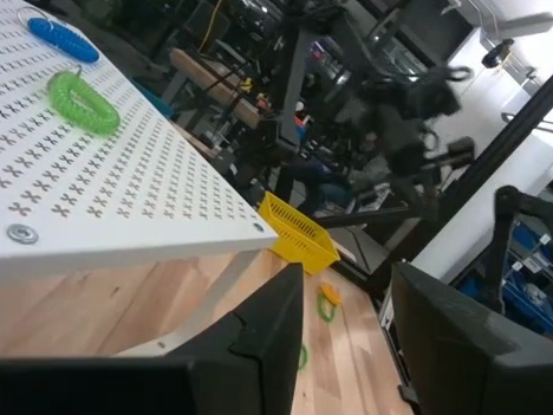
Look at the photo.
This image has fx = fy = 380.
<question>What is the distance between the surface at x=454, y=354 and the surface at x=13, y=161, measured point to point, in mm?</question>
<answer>187</answer>
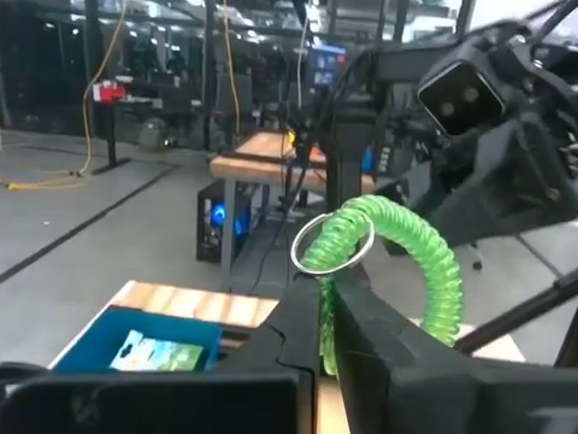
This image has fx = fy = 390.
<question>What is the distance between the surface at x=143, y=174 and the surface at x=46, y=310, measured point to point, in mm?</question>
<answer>2550</answer>
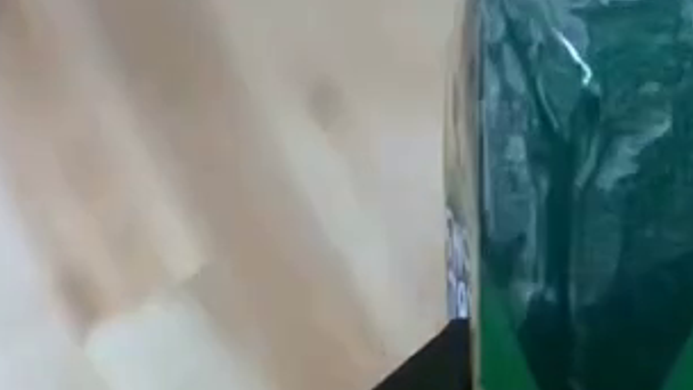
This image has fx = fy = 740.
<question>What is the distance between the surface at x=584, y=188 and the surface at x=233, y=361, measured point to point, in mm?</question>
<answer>193</answer>
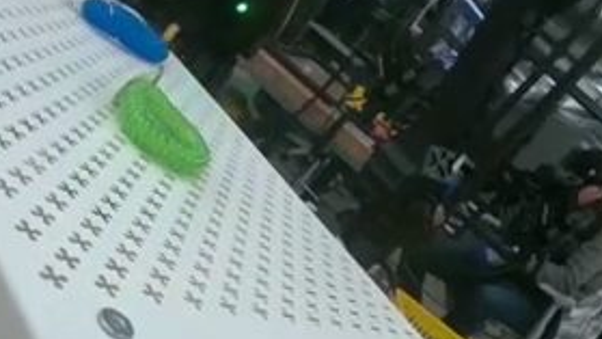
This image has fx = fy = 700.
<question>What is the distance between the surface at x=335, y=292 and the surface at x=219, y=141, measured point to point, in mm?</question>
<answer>110</answer>
